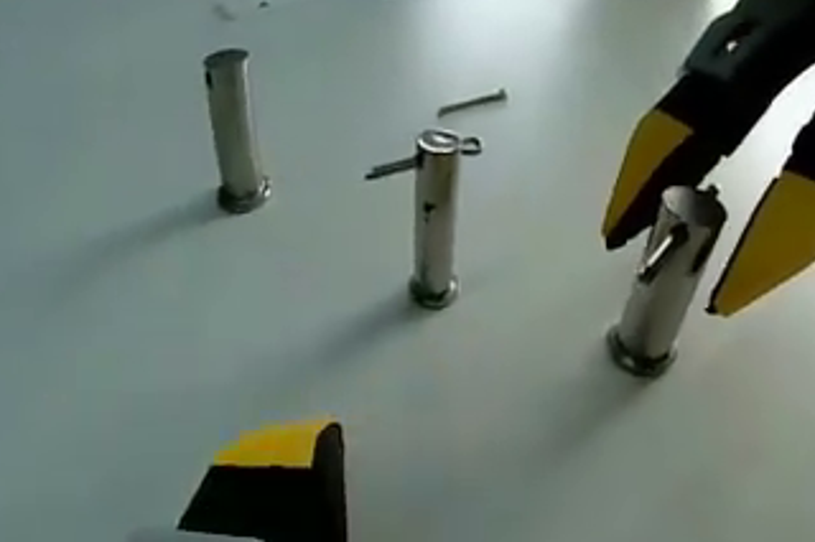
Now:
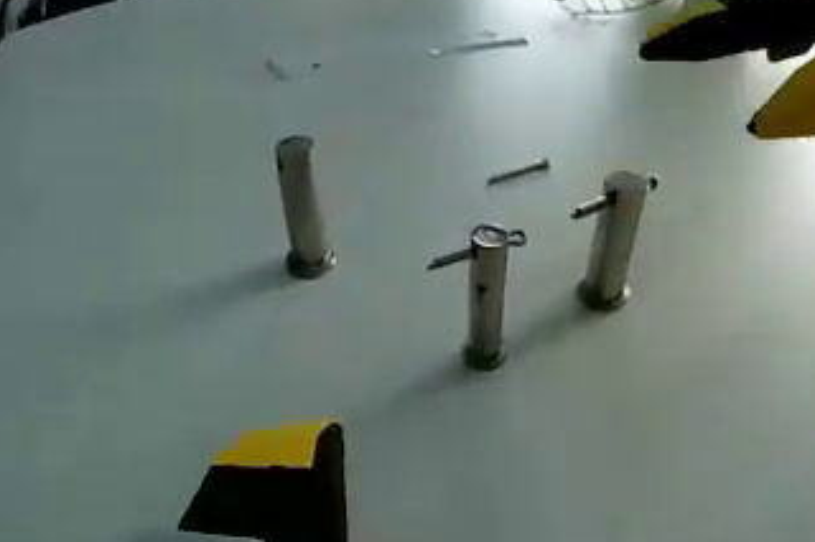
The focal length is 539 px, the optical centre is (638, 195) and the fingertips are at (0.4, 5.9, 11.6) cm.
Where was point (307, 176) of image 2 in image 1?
[240, 94]
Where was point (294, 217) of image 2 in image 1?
[225, 144]
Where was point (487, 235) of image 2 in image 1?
[436, 140]
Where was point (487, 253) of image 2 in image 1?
[435, 160]
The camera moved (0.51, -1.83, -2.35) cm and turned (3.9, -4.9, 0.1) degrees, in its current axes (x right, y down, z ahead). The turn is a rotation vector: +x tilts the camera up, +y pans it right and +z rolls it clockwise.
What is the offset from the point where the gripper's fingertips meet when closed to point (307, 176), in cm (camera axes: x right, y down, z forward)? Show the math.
Same point in image 1: (240, 94)
Lens distortion: too large to triangulate
Depth by eye ≈ 20.1 cm
Right of the camera ≈ -14.3 cm
Down from the camera ≈ -0.8 cm
From the fingertips = (right, down, depth) − fingertips = (-14.3, -0.8, 20.1) − (0.4, 5.9, 11.6) = (-14.7, -6.7, 8.5) cm
If I closed now, would that point be between the fingertips? no
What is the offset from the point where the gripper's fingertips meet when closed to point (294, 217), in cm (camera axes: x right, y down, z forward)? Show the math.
Same point in image 1: (225, 144)
Lens distortion: too large to triangulate
Depth by eye ≈ 20.6 cm
Right of the camera ≈ -15.5 cm
Down from the camera ≈ 1.0 cm
From the fingertips = (right, down, depth) − fingertips = (-15.5, 1.0, 20.6) − (0.4, 5.9, 11.6) = (-15.9, -4.9, 9.0) cm
If I closed now, would that point be between the fingertips? no
